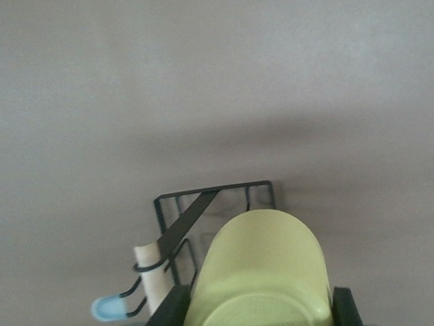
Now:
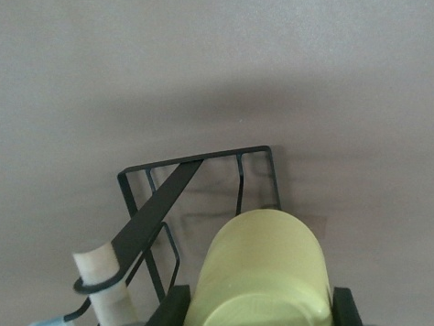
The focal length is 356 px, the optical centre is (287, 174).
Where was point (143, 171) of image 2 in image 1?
[173, 198]
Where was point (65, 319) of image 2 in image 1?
[121, 295]
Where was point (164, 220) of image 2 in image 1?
[187, 236]
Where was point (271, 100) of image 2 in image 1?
[272, 145]
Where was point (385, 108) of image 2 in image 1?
[361, 153]
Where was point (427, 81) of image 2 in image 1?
[393, 133]
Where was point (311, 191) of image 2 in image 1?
[304, 217]
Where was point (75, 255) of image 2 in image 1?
[135, 248]
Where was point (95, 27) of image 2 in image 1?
[144, 91]
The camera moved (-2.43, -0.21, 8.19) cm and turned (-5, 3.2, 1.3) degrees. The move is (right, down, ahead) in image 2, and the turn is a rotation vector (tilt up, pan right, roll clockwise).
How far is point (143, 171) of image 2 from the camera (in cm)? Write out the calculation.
In image 1: (173, 198)
Lens distortion: small
Corrected for the turn = (173, 198) rotated by (5, -3.2, -1.3) degrees = (151, 170)
Shift in x = 151 − 143 = 8 px, too small to triangulate
Depth ≈ 30.5 cm
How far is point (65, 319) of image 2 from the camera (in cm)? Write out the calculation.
In image 1: (121, 295)
Lens distortion: small
Corrected for the turn = (121, 295) rotated by (5, -3.2, -1.3) degrees = (103, 268)
Shift in y = 268 − 319 = -51 px
Pixels from centre = 268 − 174 = 94 px
Depth = (focal length × move down − pixels from centre × move ahead) ÷ shift = (356 × (-0.21) − 94 × 8.19) ÷ (-51) = (-74.76 − 769.86) ÷ (-51) = -844.62 ÷ (-51) = 16.6 cm
